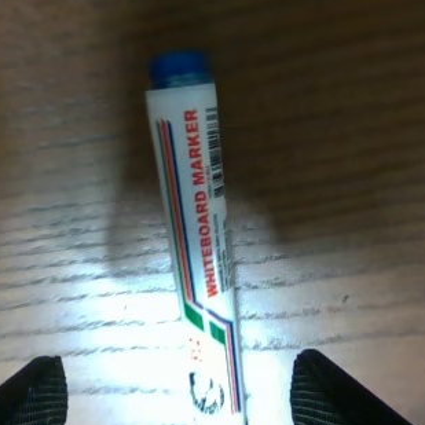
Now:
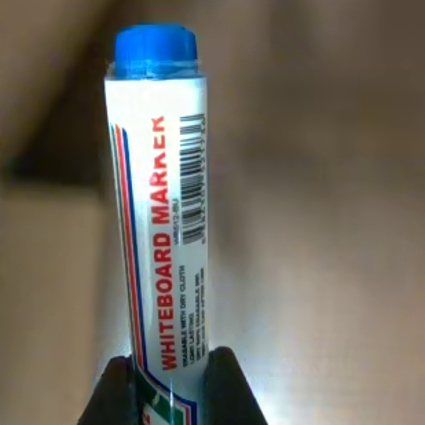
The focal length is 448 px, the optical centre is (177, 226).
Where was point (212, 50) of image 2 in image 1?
out of view
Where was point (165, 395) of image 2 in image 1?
moved
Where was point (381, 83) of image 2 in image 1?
out of view
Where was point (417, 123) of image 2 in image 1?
out of view
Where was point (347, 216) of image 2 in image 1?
out of view
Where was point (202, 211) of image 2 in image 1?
moved
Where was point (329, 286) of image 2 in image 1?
out of view
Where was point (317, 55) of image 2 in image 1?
out of view
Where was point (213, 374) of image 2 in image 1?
on the gripper
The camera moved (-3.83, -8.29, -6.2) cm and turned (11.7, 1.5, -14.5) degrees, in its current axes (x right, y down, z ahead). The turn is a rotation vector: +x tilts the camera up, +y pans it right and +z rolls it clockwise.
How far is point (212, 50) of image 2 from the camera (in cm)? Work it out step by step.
Match in image 1: out of view, so can't triangulate
Estimated depth ≈ 17.2 cm
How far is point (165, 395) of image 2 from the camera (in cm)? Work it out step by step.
Match in image 1: it moved, so can't triangulate
Estimated depth ≈ 8.0 cm
